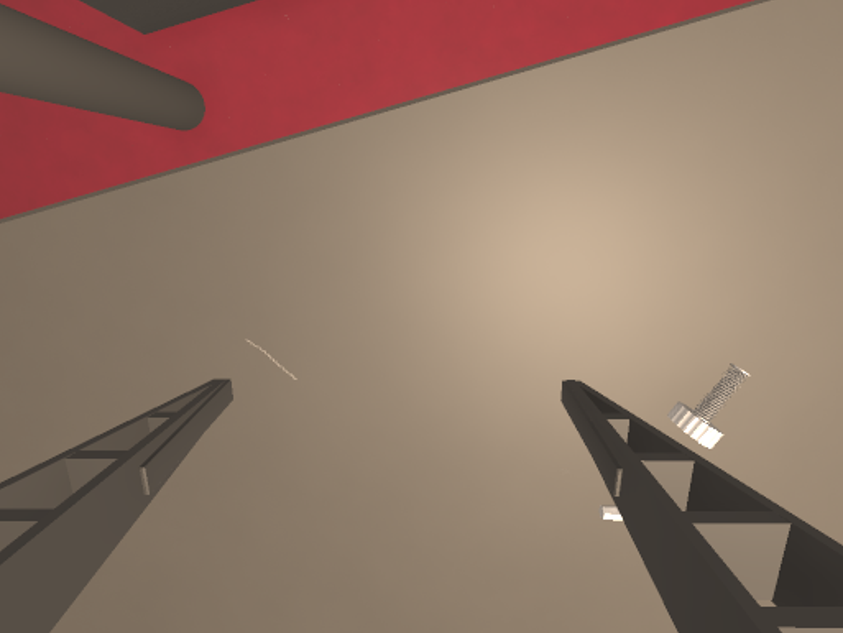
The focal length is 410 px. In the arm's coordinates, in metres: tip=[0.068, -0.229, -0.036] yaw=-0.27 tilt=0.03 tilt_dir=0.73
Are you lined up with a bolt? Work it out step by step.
Bolt: at (705, 411)
Where the gripper would land: (407, 317)
Offset right in the image: about 0.125 m
Offset up in the image: about -0.038 m
Image right, in the arm's axes = (cos(yaw), sin(yaw)) = (cos(-0.27), sin(-0.27)) = (0.964, -0.267)
Image up, in the arm's axes = (-sin(yaw), cos(yaw)) = (0.267, 0.964)
Move = offset right * image right + offset up * image up = 0.125 * (0.964, -0.267) + (-0.038) * (0.267, 0.964) = (0.110, -0.070) m
New position = tip + move = (0.068, -0.229) + (0.110, -0.070) = (0.178, -0.299) m
Length of the move = sqrt(0.110^2 + (-0.070)^2) = 0.130 m
Lined up (within 0.02 m)? 0.130 >= 0.02, so no
